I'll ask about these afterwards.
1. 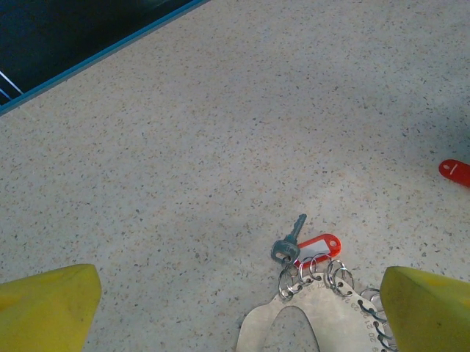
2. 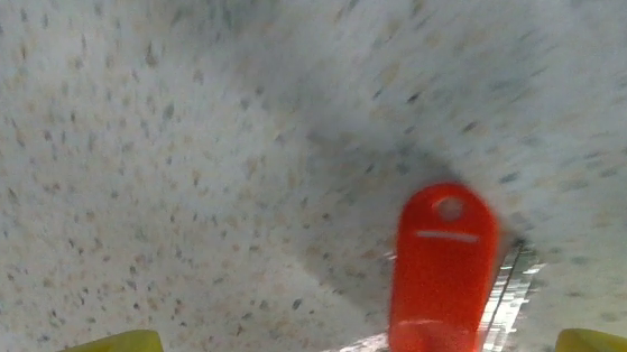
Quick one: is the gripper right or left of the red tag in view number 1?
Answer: left
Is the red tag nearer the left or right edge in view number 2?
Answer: right
